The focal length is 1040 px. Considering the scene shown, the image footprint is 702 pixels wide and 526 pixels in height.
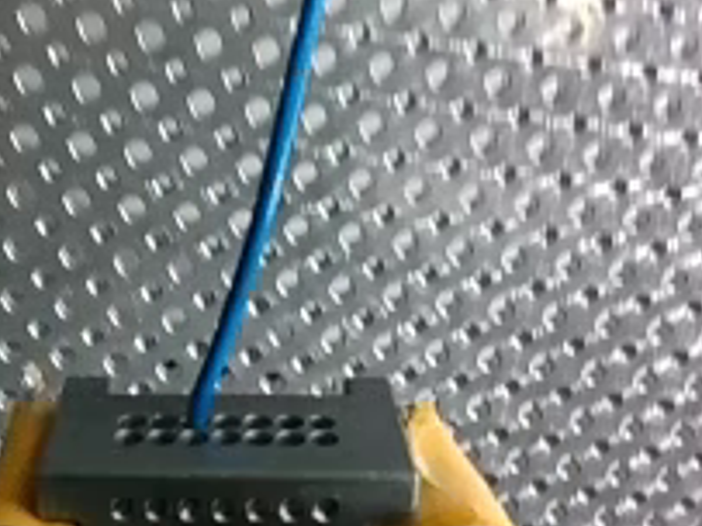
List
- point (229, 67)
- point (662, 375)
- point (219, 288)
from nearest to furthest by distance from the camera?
point (229, 67), point (219, 288), point (662, 375)

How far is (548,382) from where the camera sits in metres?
0.411

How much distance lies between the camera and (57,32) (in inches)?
13.54

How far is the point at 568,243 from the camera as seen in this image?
0.394m

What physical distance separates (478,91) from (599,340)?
0.108 m

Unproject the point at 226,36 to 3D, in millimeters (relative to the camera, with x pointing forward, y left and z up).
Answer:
(352, 42, 77)

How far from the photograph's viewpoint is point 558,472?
424mm

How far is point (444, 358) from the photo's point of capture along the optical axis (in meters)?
0.403

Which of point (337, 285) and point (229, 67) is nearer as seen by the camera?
point (229, 67)

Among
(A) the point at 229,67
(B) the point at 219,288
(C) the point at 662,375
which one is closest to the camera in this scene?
(A) the point at 229,67

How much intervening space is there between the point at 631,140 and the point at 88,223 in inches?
7.65

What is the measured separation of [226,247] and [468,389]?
0.109 meters

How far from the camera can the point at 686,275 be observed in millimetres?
404

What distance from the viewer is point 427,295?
0.392 metres

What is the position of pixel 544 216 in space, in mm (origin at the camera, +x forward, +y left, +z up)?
(389, -69, 17)

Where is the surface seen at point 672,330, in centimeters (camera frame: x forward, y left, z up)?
(41.1, -11.9, -2.6)

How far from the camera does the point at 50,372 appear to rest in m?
0.381

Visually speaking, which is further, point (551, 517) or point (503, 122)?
point (551, 517)

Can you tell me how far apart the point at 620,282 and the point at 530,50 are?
9.4cm

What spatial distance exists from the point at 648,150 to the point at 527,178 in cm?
4.3

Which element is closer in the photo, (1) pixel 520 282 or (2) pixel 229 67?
(2) pixel 229 67

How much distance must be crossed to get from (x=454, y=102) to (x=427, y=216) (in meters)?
0.041

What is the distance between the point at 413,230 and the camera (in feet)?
1.260
